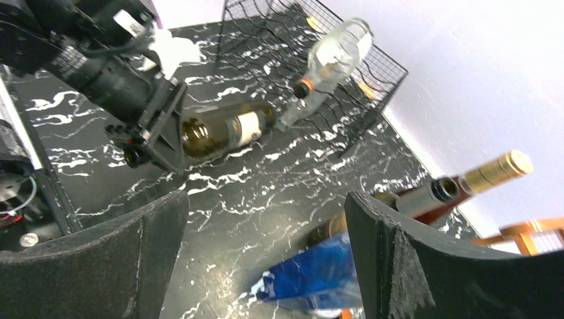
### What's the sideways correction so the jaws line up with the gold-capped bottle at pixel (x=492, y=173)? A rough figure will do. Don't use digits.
twenty-six centimetres to the right

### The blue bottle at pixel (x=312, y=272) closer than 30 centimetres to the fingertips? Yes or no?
yes

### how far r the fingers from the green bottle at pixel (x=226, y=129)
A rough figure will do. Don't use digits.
thirty-two centimetres

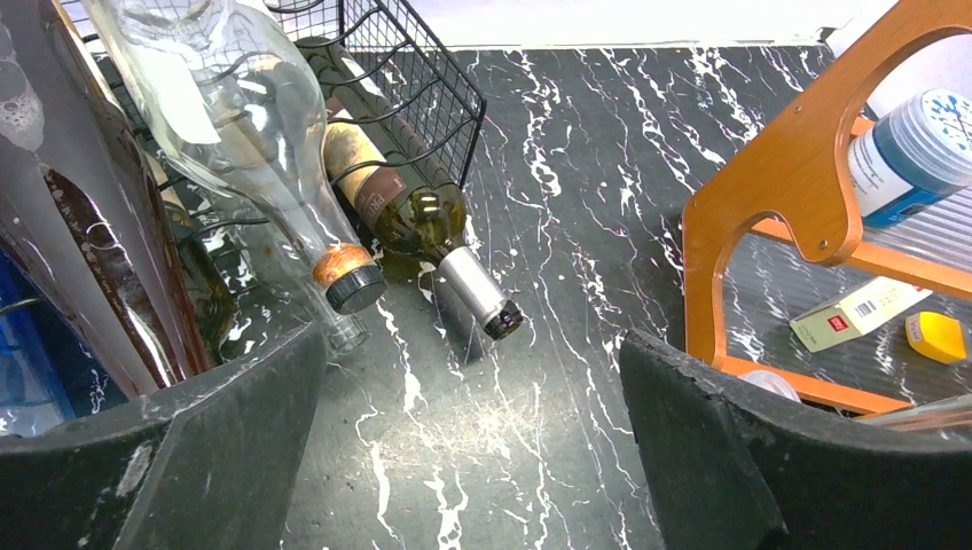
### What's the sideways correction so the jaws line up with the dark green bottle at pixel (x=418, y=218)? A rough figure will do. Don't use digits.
four centimetres to the left

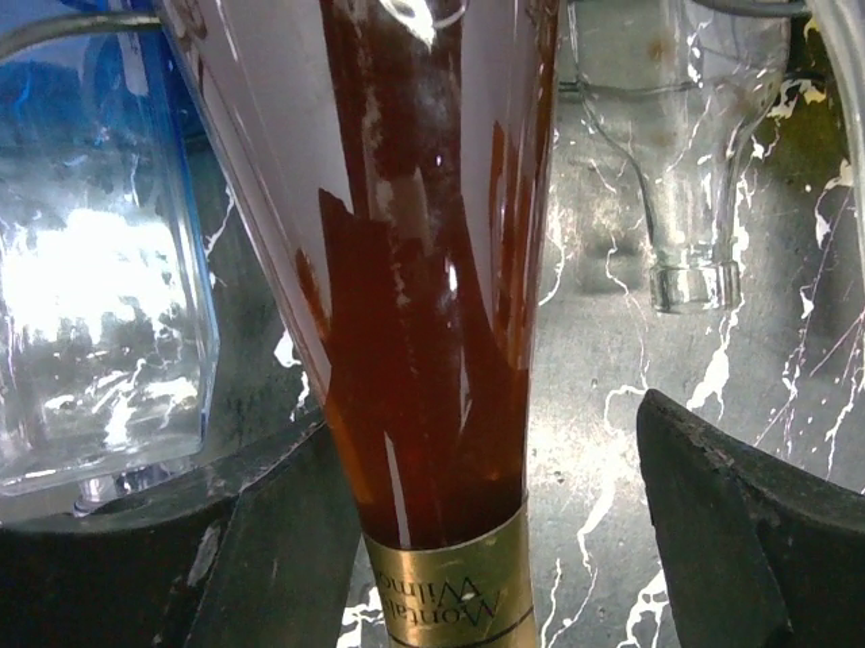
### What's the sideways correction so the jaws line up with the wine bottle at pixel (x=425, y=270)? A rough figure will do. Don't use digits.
one centimetre to the left

